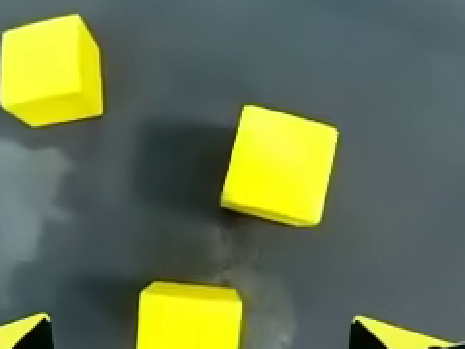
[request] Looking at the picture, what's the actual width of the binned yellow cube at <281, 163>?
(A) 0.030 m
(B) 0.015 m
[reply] A
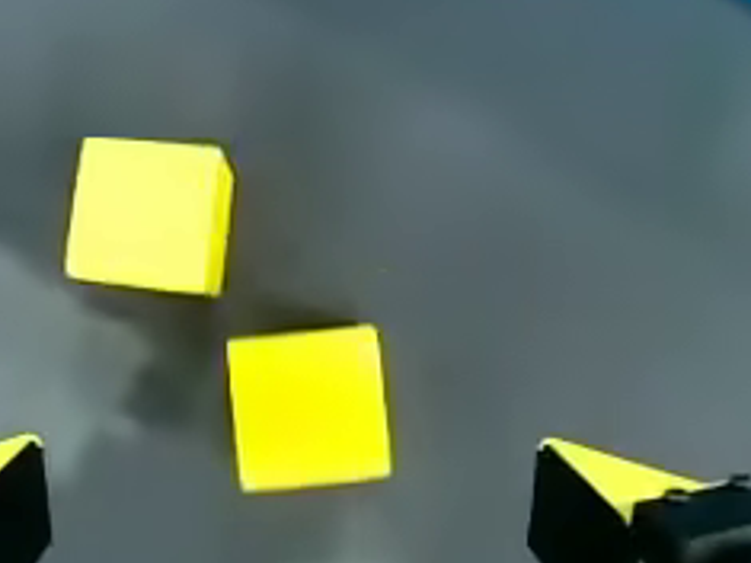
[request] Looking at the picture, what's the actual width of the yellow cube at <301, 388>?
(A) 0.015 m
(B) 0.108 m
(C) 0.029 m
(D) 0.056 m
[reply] C
